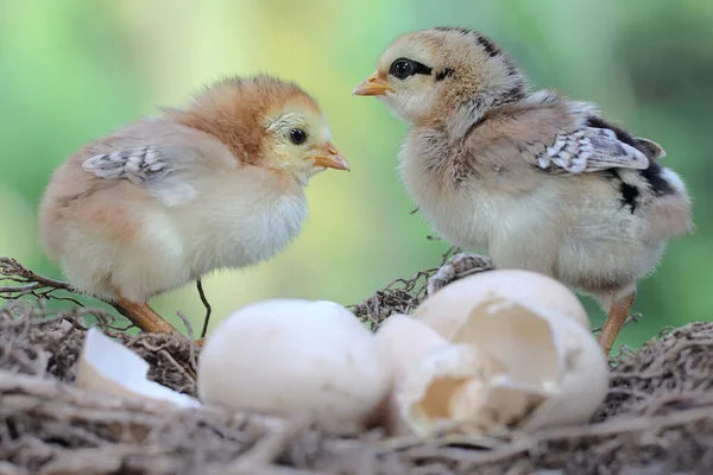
Relative to the camera, the yellow chick at column 527, row 170 sits at a depth of 0.352 meters.
Measured from the camera, point column 364, row 196 is 0.503 meters away.
From the viewpoint of this photo, point column 164, row 203 is 0.353 meters away.
